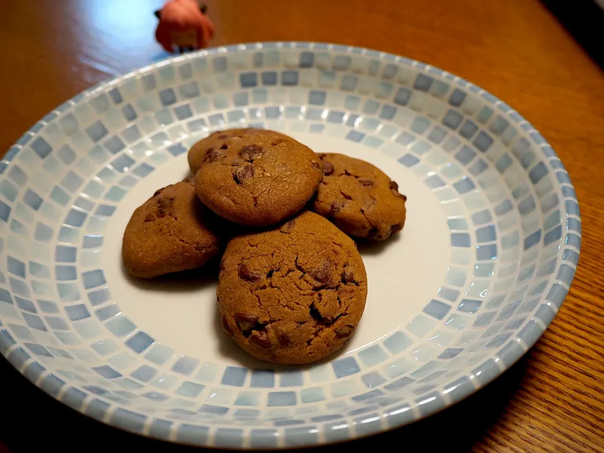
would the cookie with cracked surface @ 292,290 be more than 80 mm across No
